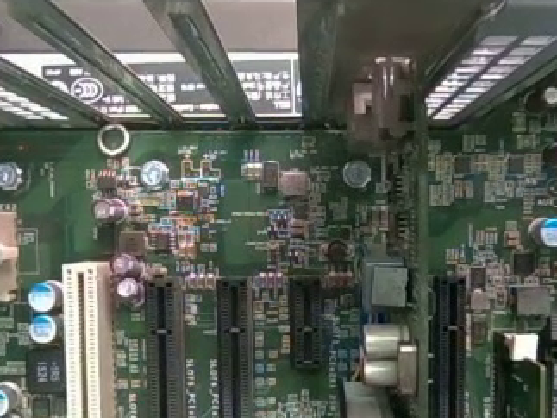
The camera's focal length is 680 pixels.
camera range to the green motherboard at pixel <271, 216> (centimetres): 19.9
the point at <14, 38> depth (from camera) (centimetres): 11.9
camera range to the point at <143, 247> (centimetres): 20.0
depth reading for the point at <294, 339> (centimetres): 19.6
